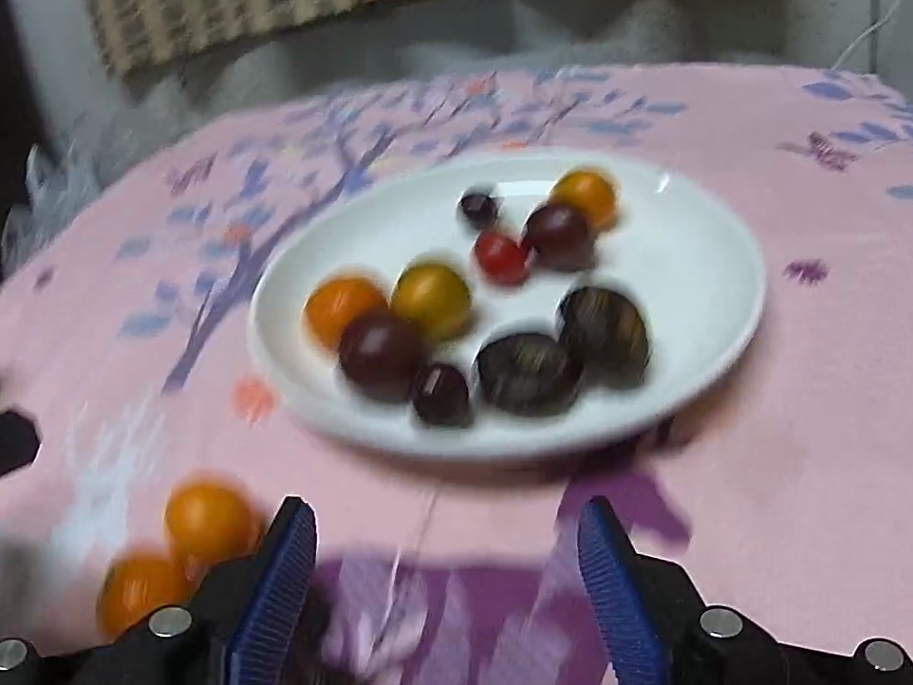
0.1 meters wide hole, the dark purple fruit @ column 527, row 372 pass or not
Yes.
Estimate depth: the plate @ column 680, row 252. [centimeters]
29.7 centimeters.
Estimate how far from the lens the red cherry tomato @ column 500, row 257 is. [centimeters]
29.6 centimeters.
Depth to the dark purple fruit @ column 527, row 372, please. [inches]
9.0 inches.
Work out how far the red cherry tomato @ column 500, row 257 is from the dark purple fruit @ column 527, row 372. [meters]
0.089 meters.
